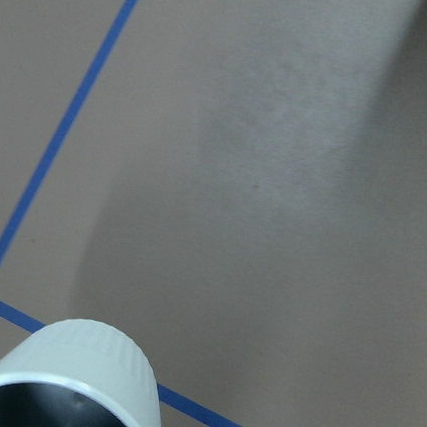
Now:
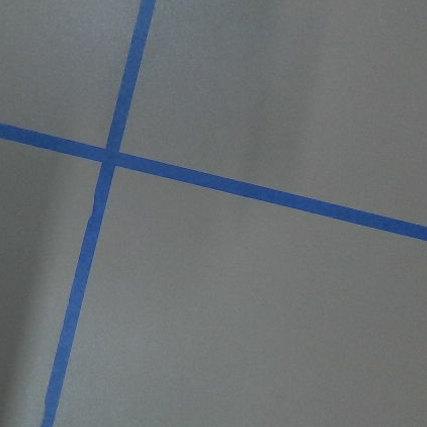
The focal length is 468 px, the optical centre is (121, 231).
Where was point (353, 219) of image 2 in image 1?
out of view
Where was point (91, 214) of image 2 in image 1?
out of view
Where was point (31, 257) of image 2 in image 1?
out of view
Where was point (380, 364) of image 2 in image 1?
out of view
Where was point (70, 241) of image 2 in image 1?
out of view
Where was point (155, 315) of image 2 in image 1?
out of view
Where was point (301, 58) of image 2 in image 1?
out of view
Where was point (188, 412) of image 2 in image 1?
out of view
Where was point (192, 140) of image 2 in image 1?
out of view
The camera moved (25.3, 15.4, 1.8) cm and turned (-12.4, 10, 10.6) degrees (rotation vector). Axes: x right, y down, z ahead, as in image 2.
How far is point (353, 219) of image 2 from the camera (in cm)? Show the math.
Match in image 1: out of view, so can't triangulate
Estimated depth ≈ 34.2 cm
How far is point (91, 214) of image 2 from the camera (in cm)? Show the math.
Match in image 1: out of view, so can't triangulate
Estimated depth ≈ 33.6 cm
